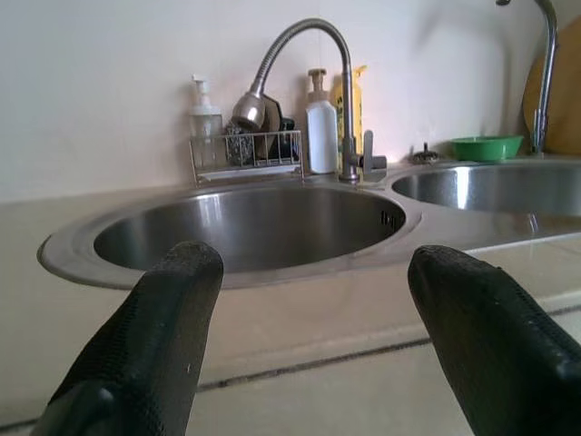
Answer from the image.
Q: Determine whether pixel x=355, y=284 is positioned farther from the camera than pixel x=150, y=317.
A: Yes.
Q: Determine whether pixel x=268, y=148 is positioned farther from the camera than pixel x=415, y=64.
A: No.
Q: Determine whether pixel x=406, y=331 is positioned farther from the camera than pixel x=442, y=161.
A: No.
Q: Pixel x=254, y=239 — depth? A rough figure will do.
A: Approximately 63 cm.
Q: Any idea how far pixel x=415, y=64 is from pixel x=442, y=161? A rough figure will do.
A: Approximately 20 cm.
